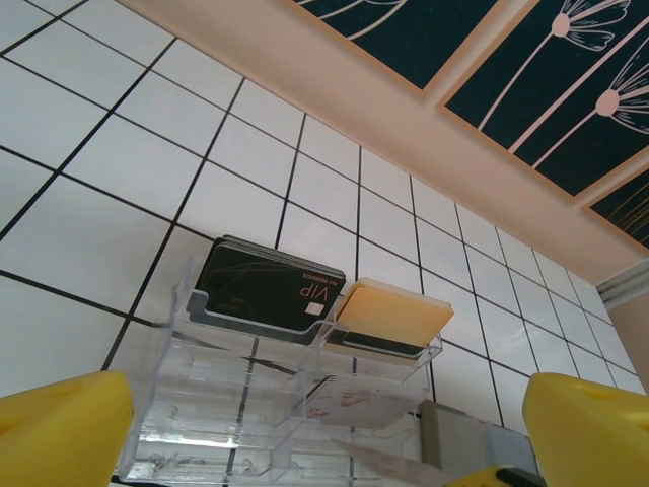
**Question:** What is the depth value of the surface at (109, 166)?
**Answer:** approx. 0.357m

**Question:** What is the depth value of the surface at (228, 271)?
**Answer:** approx. 0.233m

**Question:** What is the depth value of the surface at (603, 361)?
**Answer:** approx. 0.652m

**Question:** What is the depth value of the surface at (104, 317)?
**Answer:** approx. 0.283m

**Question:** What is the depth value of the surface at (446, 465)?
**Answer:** approx. 0.357m

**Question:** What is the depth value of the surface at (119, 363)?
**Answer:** approx. 0.270m

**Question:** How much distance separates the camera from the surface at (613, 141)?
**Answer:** approx. 0.622m

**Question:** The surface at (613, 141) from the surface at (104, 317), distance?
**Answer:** approx. 0.730m

